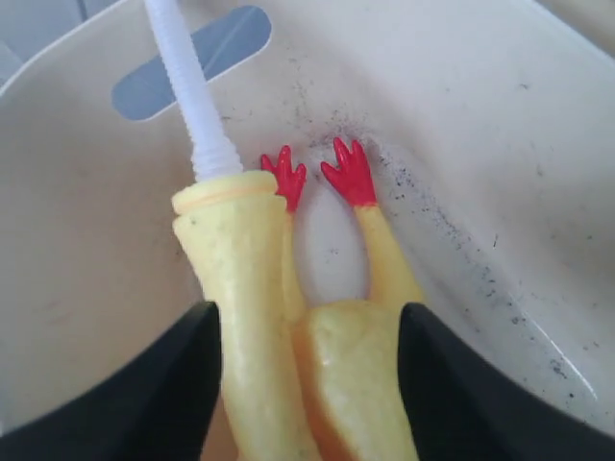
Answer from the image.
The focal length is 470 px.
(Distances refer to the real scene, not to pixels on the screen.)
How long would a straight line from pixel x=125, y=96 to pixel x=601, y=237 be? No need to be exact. 185 mm.
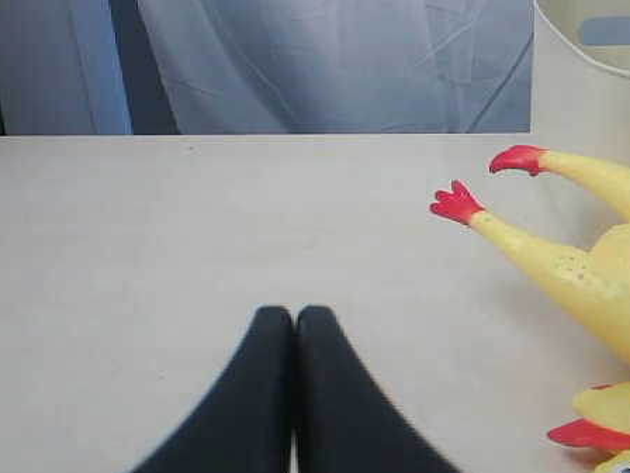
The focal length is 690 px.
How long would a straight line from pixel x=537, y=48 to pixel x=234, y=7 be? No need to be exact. 443 mm.
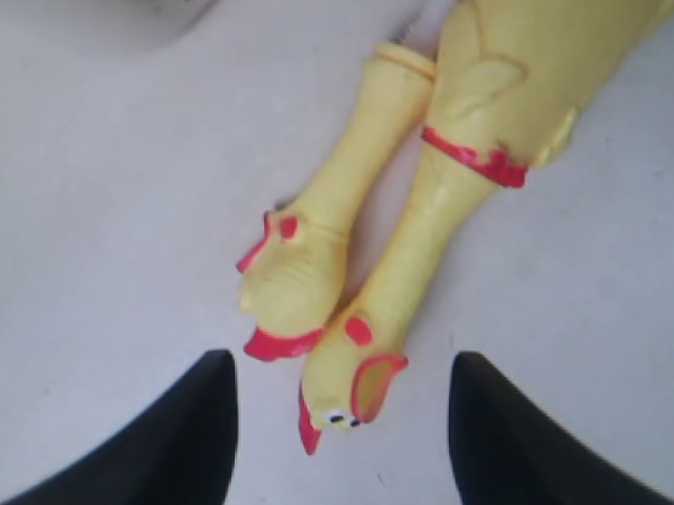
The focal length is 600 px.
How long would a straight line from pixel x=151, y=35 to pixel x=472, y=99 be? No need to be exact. 153 mm.
